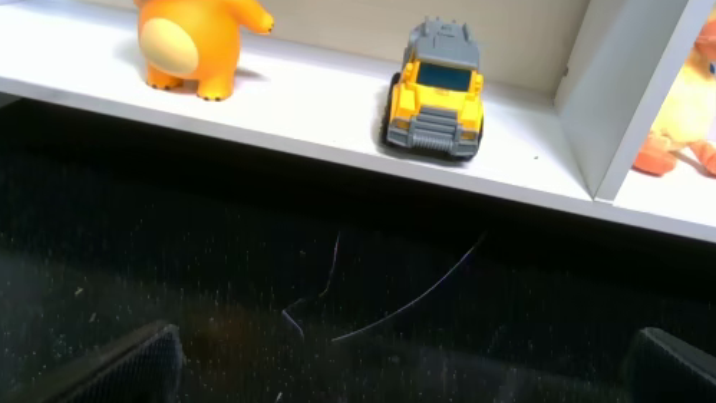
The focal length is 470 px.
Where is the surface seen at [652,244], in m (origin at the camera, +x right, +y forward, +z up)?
(0.267, 0.408, -0.039)

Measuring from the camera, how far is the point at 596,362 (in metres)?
0.289

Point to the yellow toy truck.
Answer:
(438, 88)

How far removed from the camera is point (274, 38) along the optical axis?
0.470 m

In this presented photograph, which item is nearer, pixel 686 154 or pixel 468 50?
pixel 468 50

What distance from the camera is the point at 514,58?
427mm

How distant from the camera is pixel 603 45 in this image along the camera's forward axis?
0.324m

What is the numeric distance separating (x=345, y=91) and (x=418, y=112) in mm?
118

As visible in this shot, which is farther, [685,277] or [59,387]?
[685,277]

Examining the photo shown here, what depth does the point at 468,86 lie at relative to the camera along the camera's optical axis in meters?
0.282

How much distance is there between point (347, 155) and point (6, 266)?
22.8cm

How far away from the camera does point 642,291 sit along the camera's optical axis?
0.351 m

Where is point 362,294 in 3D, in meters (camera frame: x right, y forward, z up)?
(0.003, 0.316, -0.064)

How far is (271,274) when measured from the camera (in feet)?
1.060

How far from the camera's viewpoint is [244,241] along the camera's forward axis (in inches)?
13.77

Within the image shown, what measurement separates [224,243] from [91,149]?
18.3cm

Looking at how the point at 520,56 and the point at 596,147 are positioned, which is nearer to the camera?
the point at 596,147

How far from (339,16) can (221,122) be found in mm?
200
